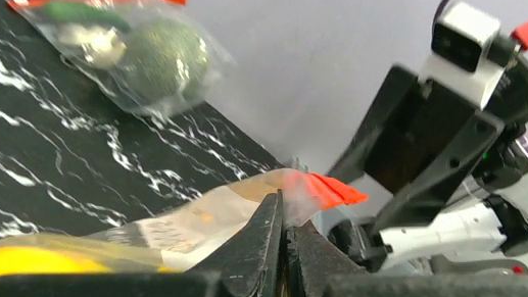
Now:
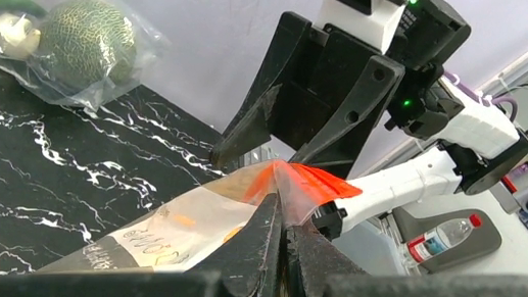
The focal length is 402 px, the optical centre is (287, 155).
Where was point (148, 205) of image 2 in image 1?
hidden
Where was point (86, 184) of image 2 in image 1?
[147, 189]
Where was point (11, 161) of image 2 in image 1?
[87, 161]
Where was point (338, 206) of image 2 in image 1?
[385, 242]
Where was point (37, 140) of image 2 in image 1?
[109, 143]
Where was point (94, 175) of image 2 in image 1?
[155, 181]
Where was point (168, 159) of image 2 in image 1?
[221, 174]
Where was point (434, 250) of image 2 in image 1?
out of view
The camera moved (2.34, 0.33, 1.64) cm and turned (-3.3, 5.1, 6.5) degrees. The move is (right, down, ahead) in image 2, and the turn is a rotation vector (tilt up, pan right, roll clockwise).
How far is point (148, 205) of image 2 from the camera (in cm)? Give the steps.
Match in image 1: hidden, so can't triangulate
Depth by eye ≈ 52.5 cm
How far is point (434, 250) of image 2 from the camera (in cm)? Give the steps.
Match in image 1: out of view, so can't triangulate
Depth by eye ≈ 103.0 cm
